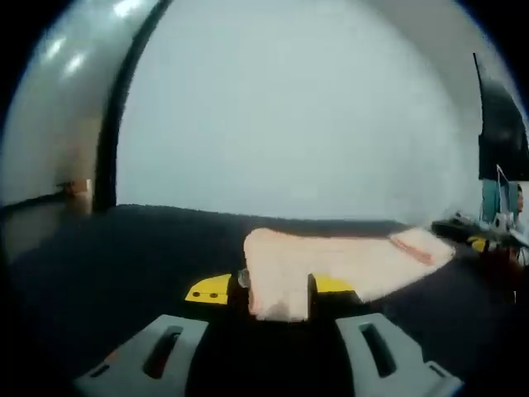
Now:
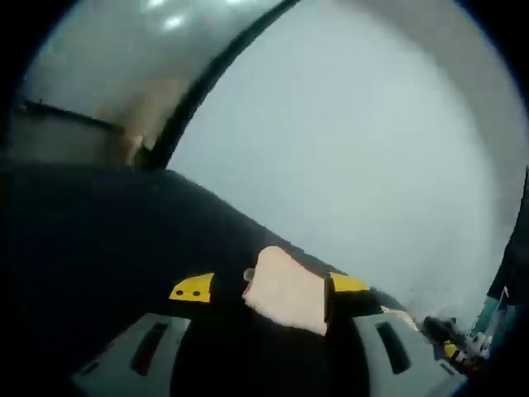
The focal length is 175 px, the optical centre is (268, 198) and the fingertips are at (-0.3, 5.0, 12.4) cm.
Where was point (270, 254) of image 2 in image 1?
[256, 241]
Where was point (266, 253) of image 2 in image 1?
[251, 241]
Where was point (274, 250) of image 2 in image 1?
[262, 233]
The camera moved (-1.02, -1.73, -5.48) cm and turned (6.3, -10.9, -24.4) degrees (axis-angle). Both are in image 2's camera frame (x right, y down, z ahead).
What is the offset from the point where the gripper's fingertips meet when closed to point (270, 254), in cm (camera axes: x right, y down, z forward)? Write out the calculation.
Match in image 1: (256, 241)
Lens distortion: small
Corrected for the turn = (256, 241) rotated by (-6.3, 10.9, 24.4) degrees = (267, 259)
Parallax in y = 259 - 254 = 5 px, too small to triangulate
Depth by eye: about 30.5 cm
Right of the camera: about 0.4 cm
Down from the camera: about 10.0 cm
From the fingertips = (right, down, depth) - fingertips = (0.4, 10.0, 30.5) - (-0.3, 5.0, 12.4) = (0.7, 5.0, 18.1) cm
Would closing now pinch that exact spot? no
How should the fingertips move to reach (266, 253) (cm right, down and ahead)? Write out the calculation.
Match in image 1: (251, 241)
Lens distortion: small
Corrected for the turn = (251, 241) rotated by (-6.3, 10.9, 24.4) degrees = (263, 257)
Parallax in y = 257 - 253 = 4 px, too small to triangulate
Depth by eye: about 30.4 cm
Right of the camera: about -0.4 cm
Down from the camera: about 9.8 cm
From the fingertips = (right, down, depth) - fingertips = (-0.4, 9.8, 30.4) - (-0.3, 5.0, 12.4) = (-0.1, 4.8, 18.0) cm
Would closing now pinch that exact spot? no
